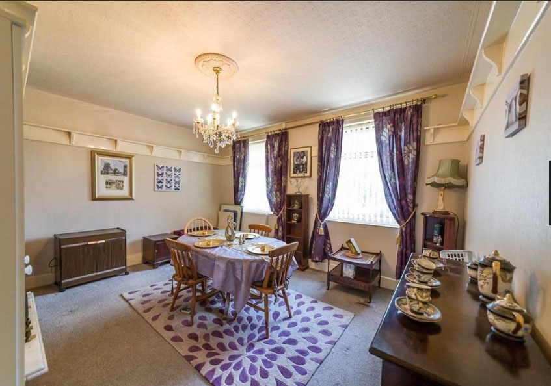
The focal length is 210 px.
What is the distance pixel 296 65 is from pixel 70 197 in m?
3.57

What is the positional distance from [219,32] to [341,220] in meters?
2.80

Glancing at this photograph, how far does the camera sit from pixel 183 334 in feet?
6.24

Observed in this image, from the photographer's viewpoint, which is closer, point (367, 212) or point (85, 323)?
point (85, 323)

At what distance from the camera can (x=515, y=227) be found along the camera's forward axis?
1053 mm

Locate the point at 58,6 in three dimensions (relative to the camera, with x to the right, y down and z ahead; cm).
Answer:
(-57, -49, 55)

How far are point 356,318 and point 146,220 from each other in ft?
12.1

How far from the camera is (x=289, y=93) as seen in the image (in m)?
2.70

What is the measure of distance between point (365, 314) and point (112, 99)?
169 inches

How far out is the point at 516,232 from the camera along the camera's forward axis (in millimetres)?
1042

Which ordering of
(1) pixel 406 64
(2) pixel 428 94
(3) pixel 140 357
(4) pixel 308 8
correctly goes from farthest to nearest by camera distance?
1. (2) pixel 428 94
2. (1) pixel 406 64
3. (3) pixel 140 357
4. (4) pixel 308 8

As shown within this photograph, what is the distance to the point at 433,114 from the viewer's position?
2.55 meters

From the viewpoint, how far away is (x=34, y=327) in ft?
4.59

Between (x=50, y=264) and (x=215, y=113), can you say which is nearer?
(x=215, y=113)

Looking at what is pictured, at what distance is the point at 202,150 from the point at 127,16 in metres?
3.49

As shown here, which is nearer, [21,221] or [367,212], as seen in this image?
[21,221]

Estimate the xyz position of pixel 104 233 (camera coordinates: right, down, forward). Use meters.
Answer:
(-2.47, 0.59, 3.01)

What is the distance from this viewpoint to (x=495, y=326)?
0.82 meters

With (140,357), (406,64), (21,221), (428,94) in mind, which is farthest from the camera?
(428,94)

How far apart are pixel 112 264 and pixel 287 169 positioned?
3.11 m

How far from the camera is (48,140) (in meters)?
2.81

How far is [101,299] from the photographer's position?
248cm

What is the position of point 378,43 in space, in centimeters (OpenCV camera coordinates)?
(85, -123, 171)
